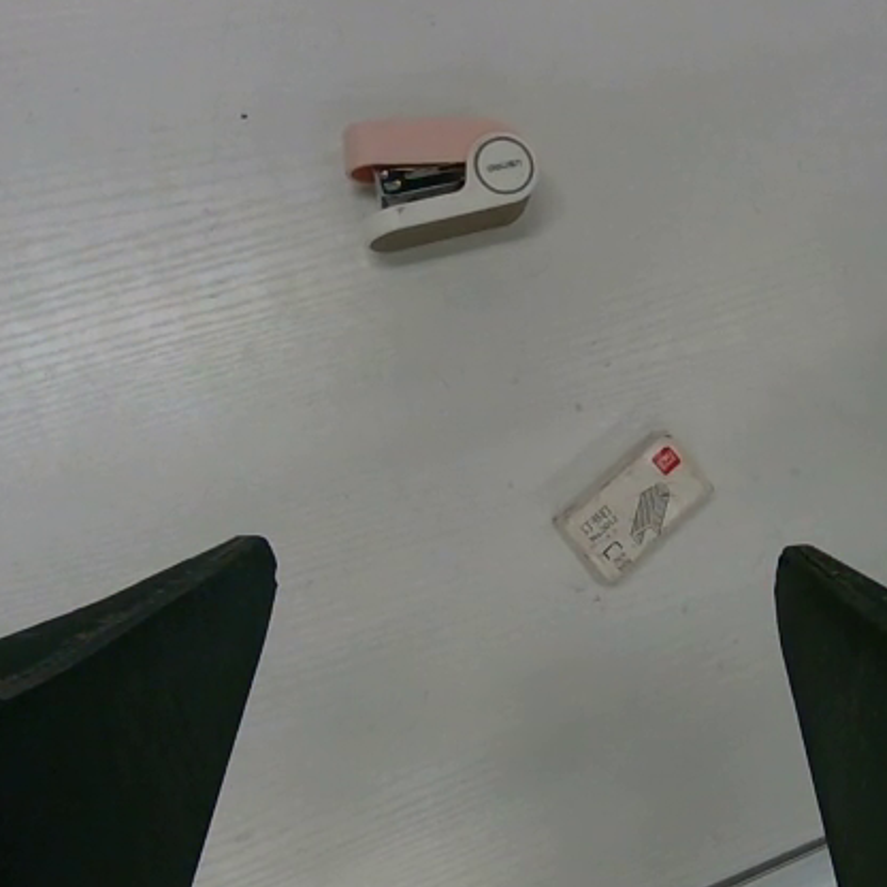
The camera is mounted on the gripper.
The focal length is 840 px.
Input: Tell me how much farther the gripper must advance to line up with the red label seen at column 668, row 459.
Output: roughly 0.116 m
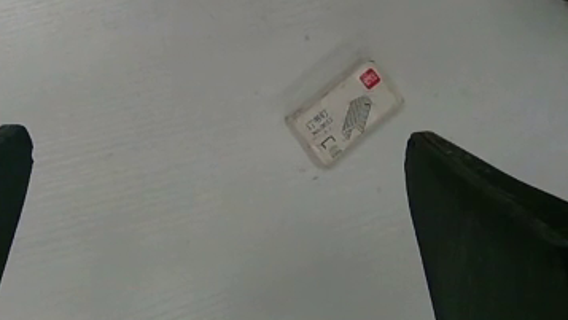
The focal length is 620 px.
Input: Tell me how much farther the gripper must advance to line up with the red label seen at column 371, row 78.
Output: roughly 0.116 m
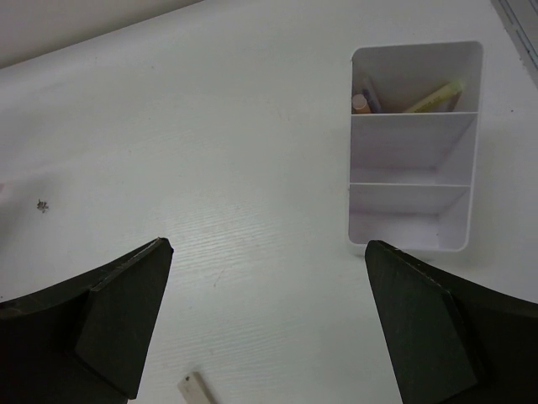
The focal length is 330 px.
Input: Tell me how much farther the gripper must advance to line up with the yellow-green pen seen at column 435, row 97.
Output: roughly 0.174 m
